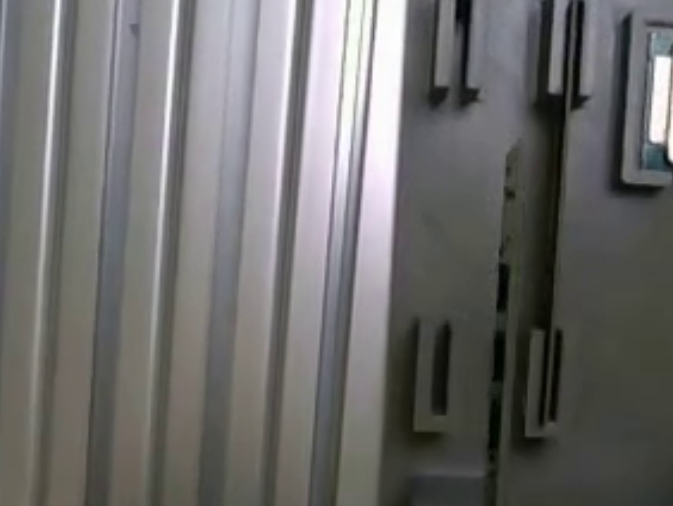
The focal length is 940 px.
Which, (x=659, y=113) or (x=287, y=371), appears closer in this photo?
(x=659, y=113)

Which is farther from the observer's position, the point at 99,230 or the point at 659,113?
the point at 99,230

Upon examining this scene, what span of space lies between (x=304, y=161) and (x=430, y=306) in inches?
2.62

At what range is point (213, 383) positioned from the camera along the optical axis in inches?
12.97

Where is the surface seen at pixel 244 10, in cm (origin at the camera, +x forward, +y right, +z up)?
(33.2, -3.1, 8.3)

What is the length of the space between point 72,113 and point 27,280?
5.9cm

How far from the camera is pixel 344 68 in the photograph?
32.9 centimetres

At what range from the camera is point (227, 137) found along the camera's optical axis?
331mm

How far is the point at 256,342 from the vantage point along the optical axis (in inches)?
12.95

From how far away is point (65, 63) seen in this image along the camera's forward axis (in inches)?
13.13

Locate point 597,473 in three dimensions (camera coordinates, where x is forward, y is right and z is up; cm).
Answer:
(31.5, 9.0, -7.6)

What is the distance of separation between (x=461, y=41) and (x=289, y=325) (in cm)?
11.3

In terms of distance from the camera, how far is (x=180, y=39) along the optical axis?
0.332 meters

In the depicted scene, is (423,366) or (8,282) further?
(8,282)

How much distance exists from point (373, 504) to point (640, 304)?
117 mm

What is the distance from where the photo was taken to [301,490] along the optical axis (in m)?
0.329

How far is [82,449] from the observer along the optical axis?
13.02 inches

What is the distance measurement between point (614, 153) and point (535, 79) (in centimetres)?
3.7

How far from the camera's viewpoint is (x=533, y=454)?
0.316m

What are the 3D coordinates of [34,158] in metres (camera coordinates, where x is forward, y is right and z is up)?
(0.332, -0.103, 0.032)

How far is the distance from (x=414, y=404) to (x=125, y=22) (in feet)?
0.536
